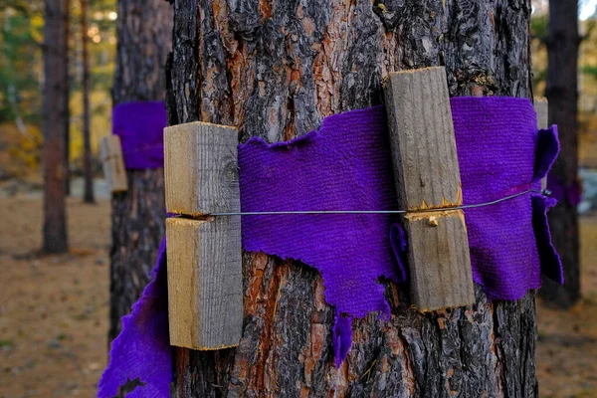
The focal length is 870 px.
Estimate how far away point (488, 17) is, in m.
0.809
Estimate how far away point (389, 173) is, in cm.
78.8
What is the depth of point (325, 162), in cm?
77.6
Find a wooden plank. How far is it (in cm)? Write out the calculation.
Position in the image: (428, 187)
Endpoints: (412, 72), (446, 306)
Size in the image = √((446 - 412)² + (306 - 72)²) = 236 px
Actual size ≈ 20.6 cm
Distance = focal length × actual size / size in the image = 870 × 20.6 / 236 = 75.9 cm
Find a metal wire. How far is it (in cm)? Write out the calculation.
Position in the image: (424, 210)
Endpoints: (215, 216), (549, 192)
Size in the image = √((549 - 215)² + (216 - 192)²) = 335 px
Actual size ≈ 30.1 cm
Distance = focal length × actual size / size in the image = 870 × 30.1 / 335 = 78.2 cm
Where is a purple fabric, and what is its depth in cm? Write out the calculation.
Position in the image: (369, 237)
Endpoints: (114, 340), (556, 149)
Size in the image = √((556 - 114)² + (340 - 149)²) = 482 px
Actual size ≈ 43.5 cm
Distance = focal length × actual size / size in the image = 870 × 43.5 / 482 = 78.5 cm
